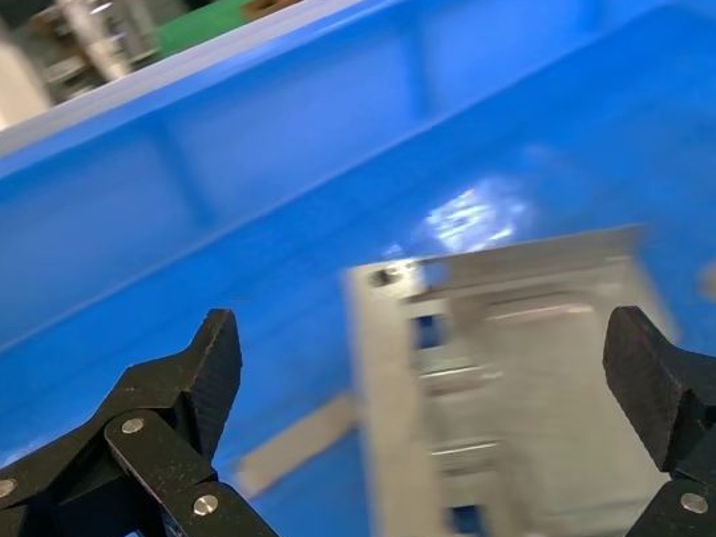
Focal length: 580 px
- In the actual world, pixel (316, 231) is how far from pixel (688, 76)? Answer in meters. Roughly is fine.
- Best guess: 0.22 m.
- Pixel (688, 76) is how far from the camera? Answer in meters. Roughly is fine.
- Somewhere near 0.32 m.
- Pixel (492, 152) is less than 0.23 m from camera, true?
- no
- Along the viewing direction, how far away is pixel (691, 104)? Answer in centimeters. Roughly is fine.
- 30 cm from the camera.
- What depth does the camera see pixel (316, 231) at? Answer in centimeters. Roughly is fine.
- Maybe 29 cm.
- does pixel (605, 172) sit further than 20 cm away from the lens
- yes
